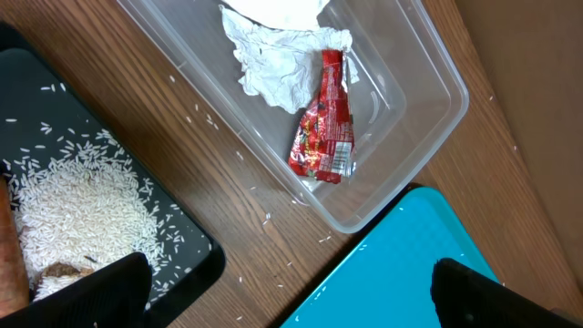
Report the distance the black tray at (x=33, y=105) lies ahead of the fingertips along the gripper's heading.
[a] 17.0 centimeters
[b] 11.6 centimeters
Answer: [a] 17.0 centimeters
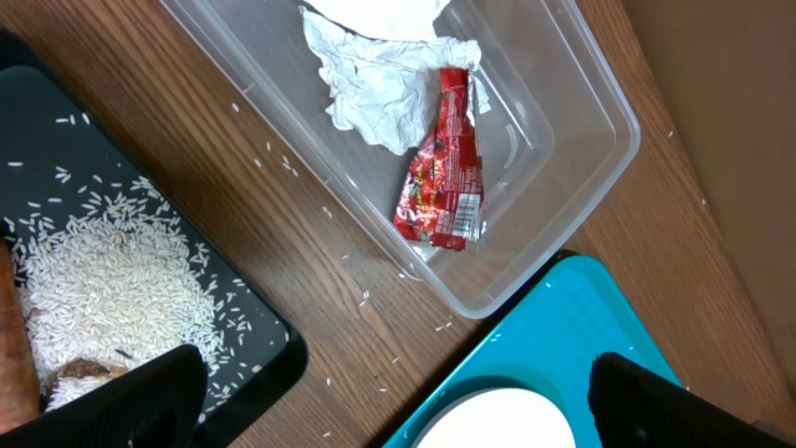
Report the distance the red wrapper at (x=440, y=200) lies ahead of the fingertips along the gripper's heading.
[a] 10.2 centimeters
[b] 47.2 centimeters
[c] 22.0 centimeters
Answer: [c] 22.0 centimeters
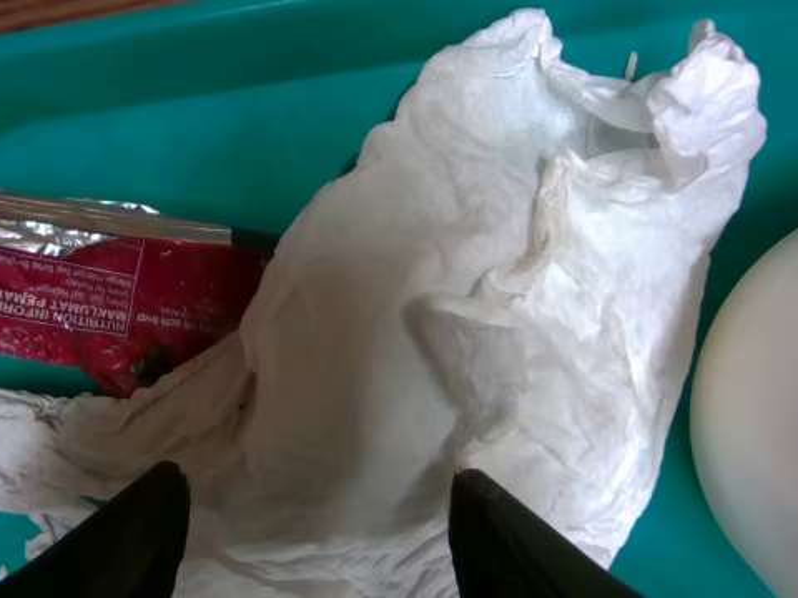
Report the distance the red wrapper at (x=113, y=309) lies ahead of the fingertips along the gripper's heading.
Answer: 2.0 centimeters
